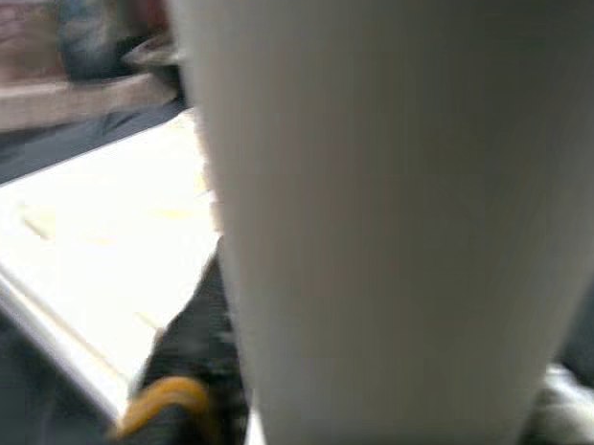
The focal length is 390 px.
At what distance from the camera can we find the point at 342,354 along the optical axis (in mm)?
61

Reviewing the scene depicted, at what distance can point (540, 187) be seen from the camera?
4.7 centimetres

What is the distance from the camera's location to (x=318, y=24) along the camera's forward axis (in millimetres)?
44

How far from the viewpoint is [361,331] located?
0.189 ft

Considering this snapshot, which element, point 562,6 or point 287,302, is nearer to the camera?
point 562,6

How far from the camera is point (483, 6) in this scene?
0.039 metres

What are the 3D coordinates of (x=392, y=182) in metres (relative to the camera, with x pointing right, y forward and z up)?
(0.012, 0.048, 0.005)

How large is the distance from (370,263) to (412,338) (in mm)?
14

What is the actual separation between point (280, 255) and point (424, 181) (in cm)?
2.2

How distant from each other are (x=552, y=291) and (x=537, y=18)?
3.6cm

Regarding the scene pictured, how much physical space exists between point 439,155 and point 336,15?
2.0 cm

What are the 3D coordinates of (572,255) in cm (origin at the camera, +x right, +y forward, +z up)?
(3.7, 5.2, -0.4)

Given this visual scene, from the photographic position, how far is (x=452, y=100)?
4.3cm

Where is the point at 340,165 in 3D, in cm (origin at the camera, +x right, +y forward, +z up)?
(0.5, 4.8, 0.7)

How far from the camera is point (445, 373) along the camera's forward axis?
5.9 cm

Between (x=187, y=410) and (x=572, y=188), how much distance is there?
6.2 centimetres

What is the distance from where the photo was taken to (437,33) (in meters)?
0.041

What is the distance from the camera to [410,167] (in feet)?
0.154
